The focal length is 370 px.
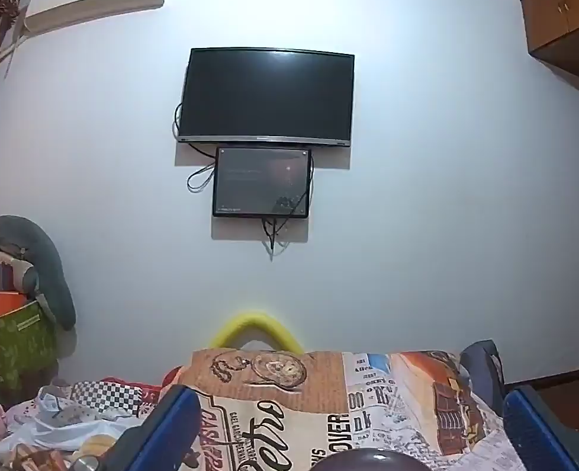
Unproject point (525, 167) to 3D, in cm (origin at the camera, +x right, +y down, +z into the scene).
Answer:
(123.0, -40.4, 163.0)

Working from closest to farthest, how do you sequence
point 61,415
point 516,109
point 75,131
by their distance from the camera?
point 61,415 < point 75,131 < point 516,109

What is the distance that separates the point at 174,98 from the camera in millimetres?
1512

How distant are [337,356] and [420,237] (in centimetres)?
92.3

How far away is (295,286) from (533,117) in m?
1.59

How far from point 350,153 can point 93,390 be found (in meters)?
1.35

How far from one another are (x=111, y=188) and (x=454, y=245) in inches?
64.00

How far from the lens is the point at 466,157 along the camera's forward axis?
1.61 meters

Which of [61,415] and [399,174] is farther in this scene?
[399,174]

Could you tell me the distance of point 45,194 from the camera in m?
1.47

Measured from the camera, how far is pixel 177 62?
1507 millimetres

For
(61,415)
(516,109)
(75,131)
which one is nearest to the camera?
(61,415)

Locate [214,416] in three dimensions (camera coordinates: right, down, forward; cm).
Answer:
(-15.3, 33.0, 61.2)

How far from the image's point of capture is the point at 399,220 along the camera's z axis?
159.4 cm

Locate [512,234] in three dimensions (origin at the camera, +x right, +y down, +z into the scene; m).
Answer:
(1.148, -0.035, 1.639)

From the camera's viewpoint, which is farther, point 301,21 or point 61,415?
point 301,21

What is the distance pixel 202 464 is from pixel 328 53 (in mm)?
1567

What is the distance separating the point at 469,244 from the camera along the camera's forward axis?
63.91 inches

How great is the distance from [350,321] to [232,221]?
27.10 inches

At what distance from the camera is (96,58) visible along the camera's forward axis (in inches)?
58.10

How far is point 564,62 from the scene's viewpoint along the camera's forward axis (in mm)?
1538

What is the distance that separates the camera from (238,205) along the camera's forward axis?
4.815 feet
